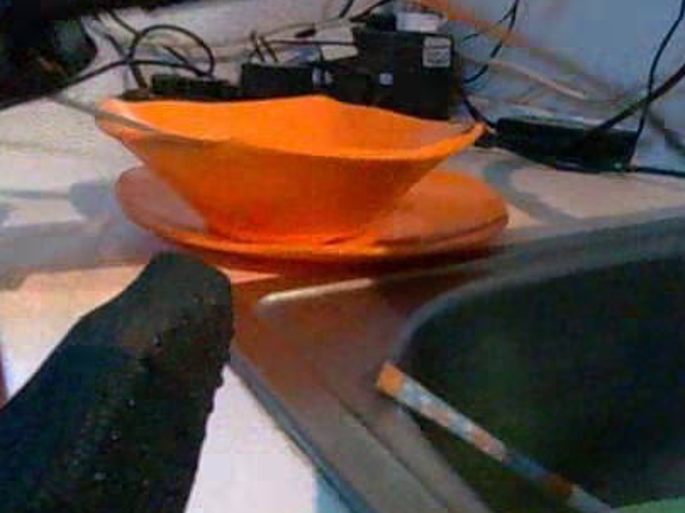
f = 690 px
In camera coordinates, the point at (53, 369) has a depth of 8 cm.
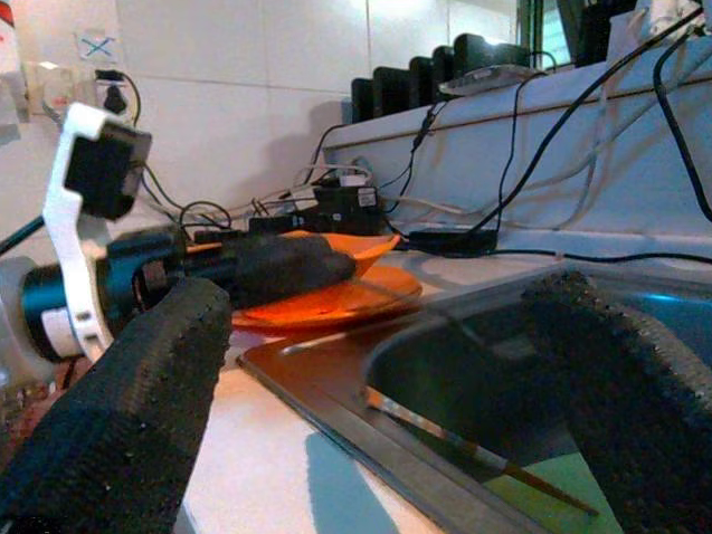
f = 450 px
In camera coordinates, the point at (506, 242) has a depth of 64 cm.
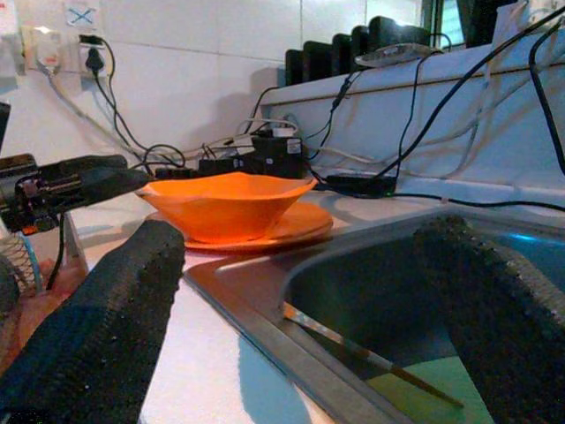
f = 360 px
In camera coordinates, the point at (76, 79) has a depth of 76 cm.
